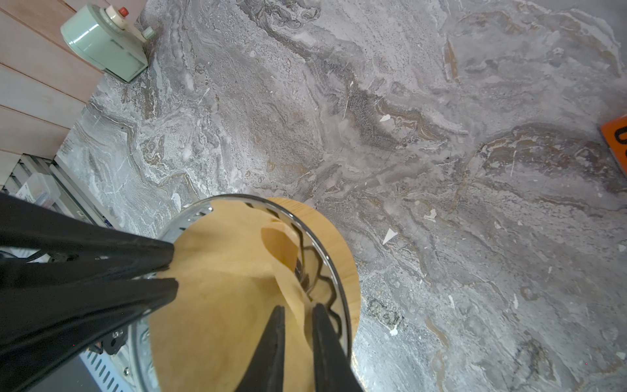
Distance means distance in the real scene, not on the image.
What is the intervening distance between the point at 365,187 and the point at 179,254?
206mm

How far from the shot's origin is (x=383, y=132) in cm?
26.6

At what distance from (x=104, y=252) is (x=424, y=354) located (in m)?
0.282

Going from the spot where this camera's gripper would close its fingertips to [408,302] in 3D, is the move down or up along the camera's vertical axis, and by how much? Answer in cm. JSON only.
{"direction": "down", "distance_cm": 6.0}

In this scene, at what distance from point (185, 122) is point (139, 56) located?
140 mm

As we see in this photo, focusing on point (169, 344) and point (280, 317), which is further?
point (169, 344)

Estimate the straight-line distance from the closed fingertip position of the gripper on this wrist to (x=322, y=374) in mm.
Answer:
34

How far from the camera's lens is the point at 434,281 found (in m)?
0.231

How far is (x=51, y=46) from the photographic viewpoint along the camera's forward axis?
1.290ft

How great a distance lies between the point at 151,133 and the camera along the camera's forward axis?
0.360 m

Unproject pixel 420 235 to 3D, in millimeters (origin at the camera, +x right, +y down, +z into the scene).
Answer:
(134, 44, 240)

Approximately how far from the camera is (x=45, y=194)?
378mm

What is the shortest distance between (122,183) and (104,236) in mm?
348

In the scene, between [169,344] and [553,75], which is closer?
[169,344]

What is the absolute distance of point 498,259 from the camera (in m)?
0.220

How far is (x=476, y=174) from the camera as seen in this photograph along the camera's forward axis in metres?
0.235

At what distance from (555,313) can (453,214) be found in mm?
114

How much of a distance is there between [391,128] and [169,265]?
25.8 centimetres

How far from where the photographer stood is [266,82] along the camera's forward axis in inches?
12.51

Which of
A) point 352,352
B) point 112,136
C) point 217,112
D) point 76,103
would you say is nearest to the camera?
point 352,352

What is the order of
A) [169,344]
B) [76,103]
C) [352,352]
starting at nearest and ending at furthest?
1. [352,352]
2. [169,344]
3. [76,103]

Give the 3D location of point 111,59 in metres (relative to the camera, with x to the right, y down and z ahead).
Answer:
(-0.295, -0.197, 0.344)

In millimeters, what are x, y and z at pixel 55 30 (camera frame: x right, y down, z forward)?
(-432, -271, 387)

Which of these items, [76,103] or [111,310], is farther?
[76,103]

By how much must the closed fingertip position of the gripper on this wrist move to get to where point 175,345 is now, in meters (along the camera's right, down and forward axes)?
(-0.063, 0.025, 0.020)

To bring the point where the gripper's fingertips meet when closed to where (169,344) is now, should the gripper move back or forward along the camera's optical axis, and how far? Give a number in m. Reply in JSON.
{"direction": "forward", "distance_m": 0.020}

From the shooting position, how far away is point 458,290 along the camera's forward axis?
0.225 meters
